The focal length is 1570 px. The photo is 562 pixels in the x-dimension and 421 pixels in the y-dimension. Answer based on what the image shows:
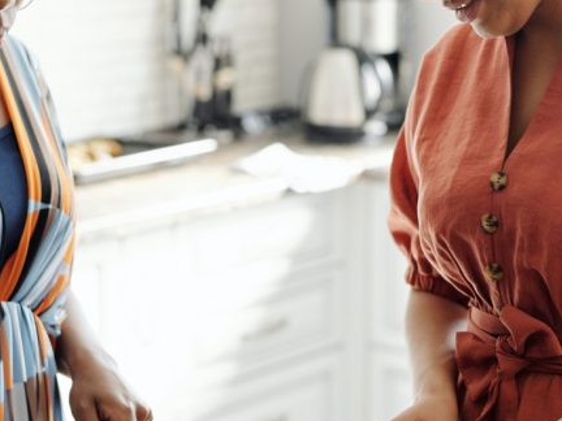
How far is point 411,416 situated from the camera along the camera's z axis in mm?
1699

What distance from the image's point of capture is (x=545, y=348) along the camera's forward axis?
1625 mm

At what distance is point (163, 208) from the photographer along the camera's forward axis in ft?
11.5

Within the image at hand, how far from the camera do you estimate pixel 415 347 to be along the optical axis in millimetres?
1838

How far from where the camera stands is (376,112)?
4.32 m

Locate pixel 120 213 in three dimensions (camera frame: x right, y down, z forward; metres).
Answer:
(-0.35, 0.01, 3.40)

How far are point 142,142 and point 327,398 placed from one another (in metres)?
0.84

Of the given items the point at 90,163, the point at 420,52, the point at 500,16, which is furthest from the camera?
the point at 420,52

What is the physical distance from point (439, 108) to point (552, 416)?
372mm

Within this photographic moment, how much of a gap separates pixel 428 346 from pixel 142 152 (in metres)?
2.16

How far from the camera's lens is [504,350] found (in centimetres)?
168

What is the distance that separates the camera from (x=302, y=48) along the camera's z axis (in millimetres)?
4619

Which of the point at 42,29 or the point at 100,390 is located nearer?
the point at 100,390

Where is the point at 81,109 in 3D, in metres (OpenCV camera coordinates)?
(-0.52, -0.26, 4.07)

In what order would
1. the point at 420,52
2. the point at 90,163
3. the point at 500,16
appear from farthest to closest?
the point at 420,52 > the point at 90,163 > the point at 500,16

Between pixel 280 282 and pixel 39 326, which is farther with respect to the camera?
pixel 280 282

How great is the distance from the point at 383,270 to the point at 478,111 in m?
2.37

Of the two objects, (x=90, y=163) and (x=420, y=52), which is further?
(x=420, y=52)

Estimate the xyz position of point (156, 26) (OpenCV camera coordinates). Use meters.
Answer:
(-0.34, -0.50, 4.25)

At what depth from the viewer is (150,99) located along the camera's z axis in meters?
4.28

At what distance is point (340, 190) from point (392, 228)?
213 centimetres

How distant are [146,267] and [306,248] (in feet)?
1.87

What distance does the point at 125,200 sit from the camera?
3.54m
